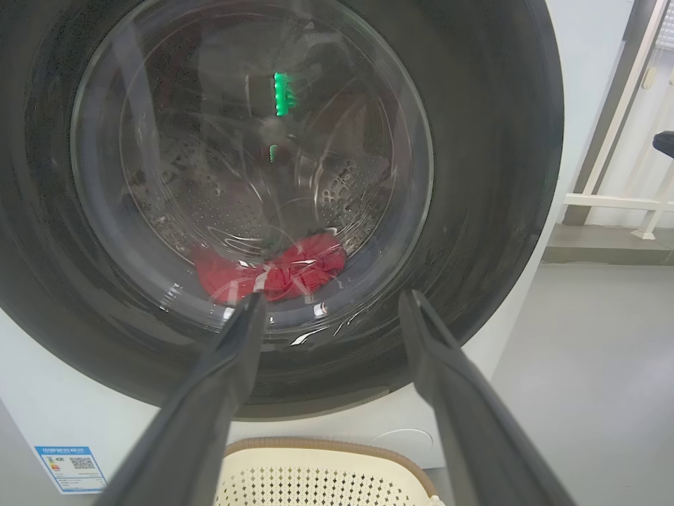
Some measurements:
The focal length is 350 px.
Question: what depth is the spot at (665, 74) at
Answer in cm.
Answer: 108.7 cm.

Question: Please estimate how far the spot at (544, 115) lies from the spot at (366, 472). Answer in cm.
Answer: 43.8 cm.

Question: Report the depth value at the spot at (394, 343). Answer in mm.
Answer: 337 mm.

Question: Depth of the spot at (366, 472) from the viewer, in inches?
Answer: 17.1 in.

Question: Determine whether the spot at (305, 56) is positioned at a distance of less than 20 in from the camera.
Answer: Yep.

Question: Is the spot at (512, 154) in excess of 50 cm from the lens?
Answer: Nope.

